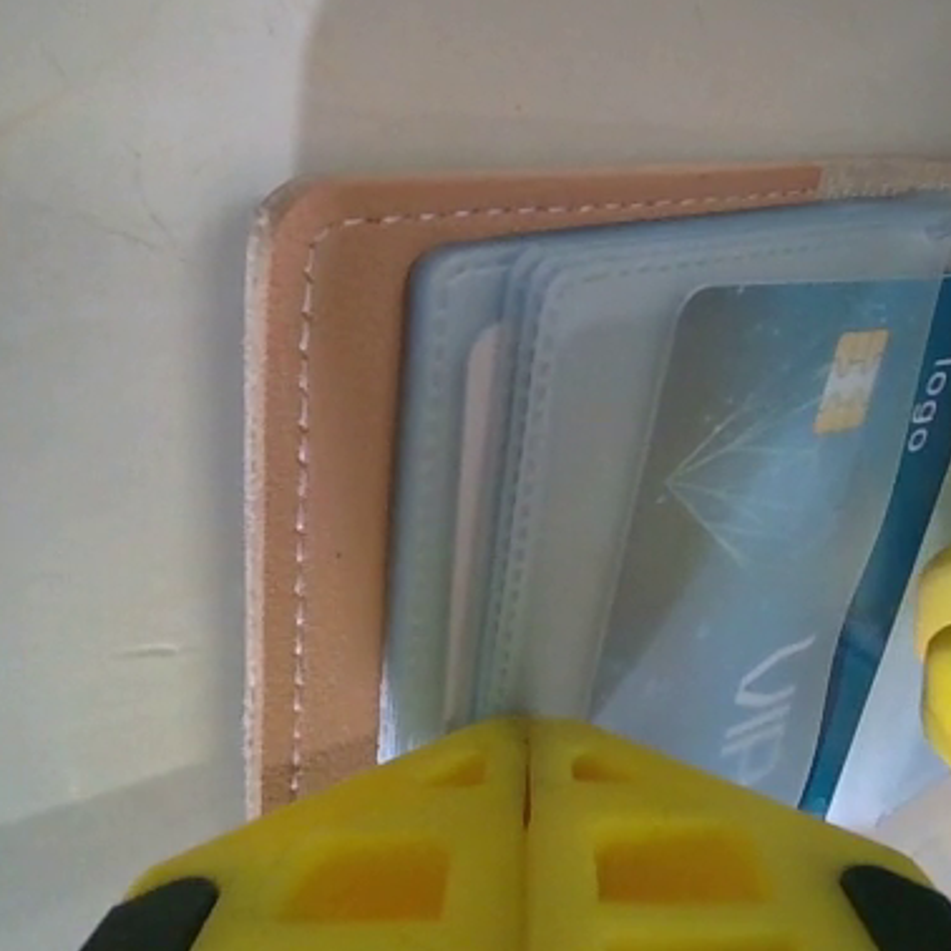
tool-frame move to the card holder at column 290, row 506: Left 1.9 cm, up 3.2 cm, back 0.4 cm
